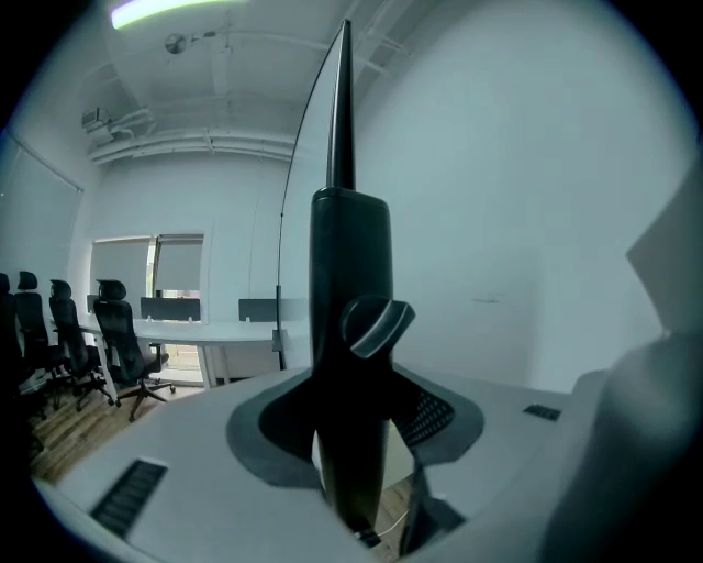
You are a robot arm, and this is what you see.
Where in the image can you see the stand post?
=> (x=353, y=329)
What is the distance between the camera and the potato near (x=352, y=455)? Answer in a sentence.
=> This photo doesn't show any potato.
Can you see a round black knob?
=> Yep.
